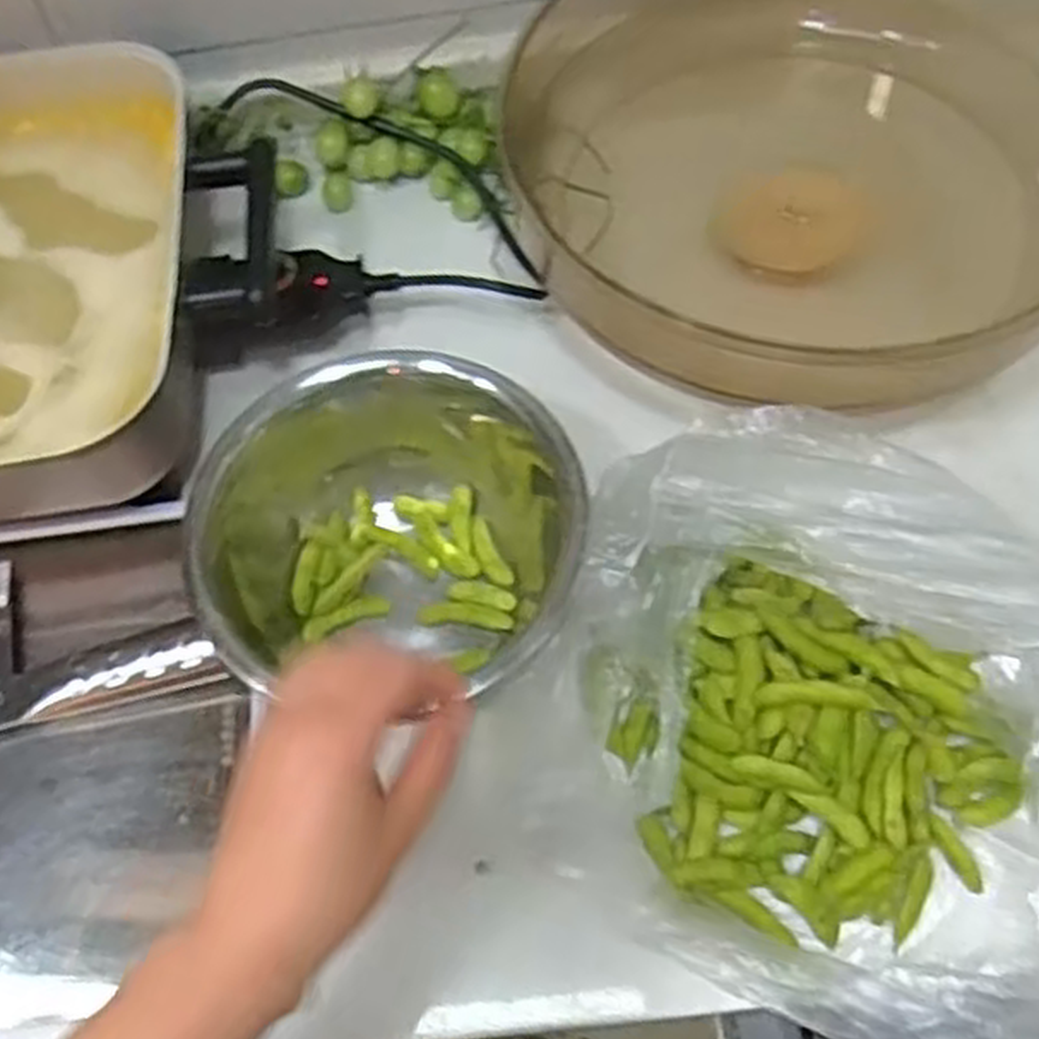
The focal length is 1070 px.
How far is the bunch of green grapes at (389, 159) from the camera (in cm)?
72.6
